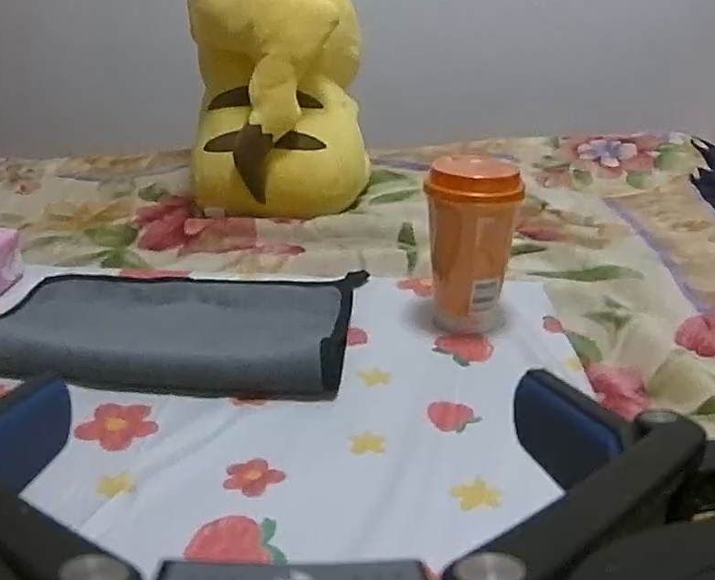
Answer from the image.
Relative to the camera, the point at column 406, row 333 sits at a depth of 1.8 feet.
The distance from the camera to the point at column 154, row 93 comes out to 5.9 feet.
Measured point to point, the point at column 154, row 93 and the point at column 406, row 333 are 5.0 feet apart.
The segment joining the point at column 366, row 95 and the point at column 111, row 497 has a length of 5.3 feet.
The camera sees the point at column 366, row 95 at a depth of 5.9 feet.
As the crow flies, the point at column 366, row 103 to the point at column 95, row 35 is 2.7 feet.
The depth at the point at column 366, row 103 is 6.0 feet.
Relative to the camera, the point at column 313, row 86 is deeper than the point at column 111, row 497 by 1.6 feet.
